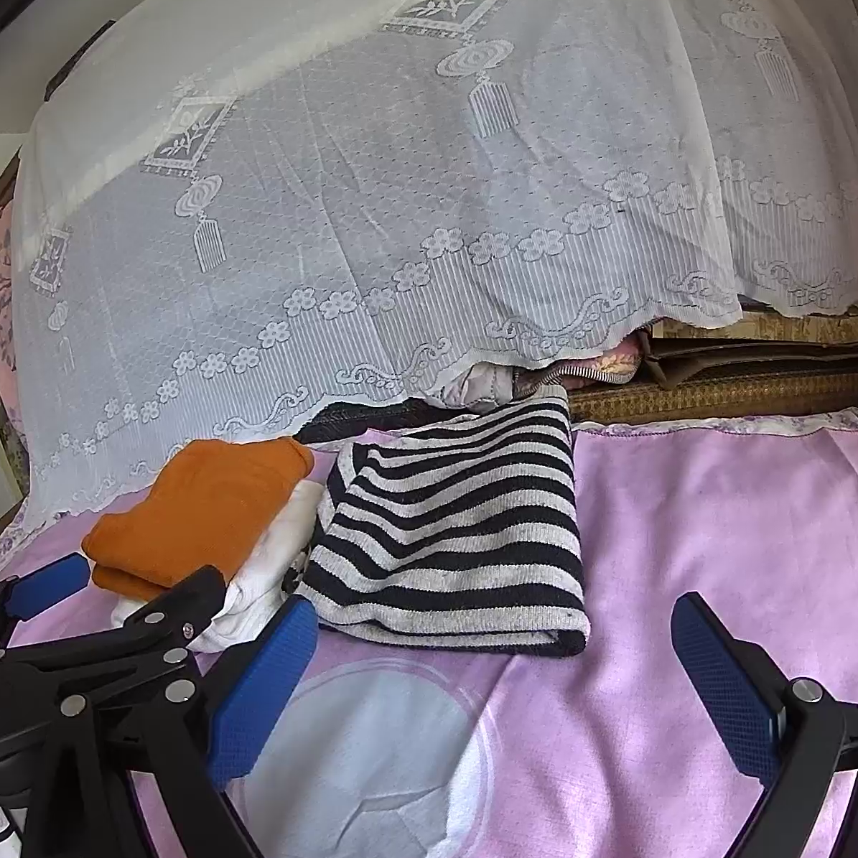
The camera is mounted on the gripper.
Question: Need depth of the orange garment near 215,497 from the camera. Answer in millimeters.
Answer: 329 millimeters

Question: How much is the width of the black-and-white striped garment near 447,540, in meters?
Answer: 0.176 meters

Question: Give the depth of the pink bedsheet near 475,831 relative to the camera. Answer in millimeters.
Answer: 152 millimeters

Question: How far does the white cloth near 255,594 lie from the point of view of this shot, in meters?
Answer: 0.300 meters

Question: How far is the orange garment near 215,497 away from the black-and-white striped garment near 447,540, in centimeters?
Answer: 21.6 centimeters

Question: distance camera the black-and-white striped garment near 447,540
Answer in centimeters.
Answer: 29.2 centimeters

